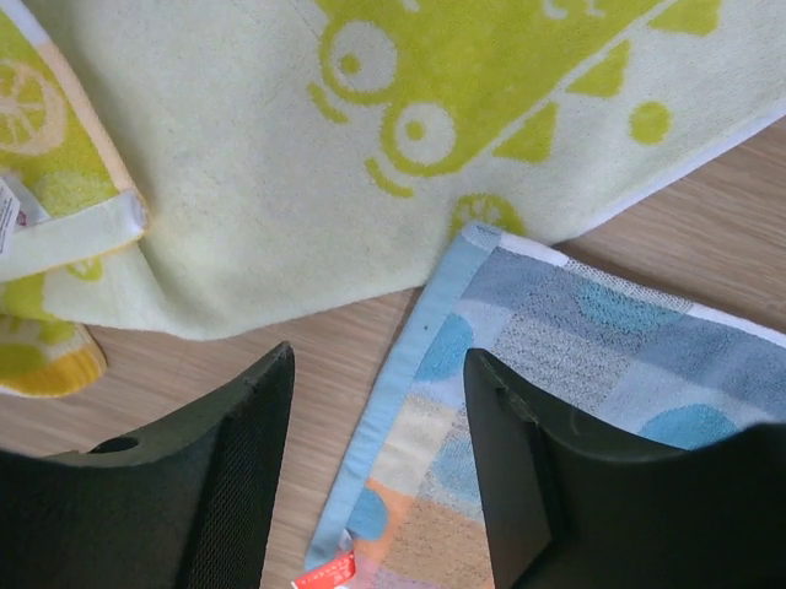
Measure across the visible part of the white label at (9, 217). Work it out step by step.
Real size ≈ 2.7 cm
Endpoints: (9, 189), (9, 250)
Size in pixels = 250 - 189 = 61 px
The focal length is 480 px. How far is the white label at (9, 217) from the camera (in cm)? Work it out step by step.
Depth = focal length * real size / size in pixels = 480 * 2.7 / 61 = 21.2 cm
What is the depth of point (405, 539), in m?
0.28
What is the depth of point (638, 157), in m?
0.18
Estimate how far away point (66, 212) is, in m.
0.20
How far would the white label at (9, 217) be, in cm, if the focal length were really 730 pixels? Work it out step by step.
Depth = focal length * real size / size in pixels = 730 * 2.7 / 61 = 32.3 cm
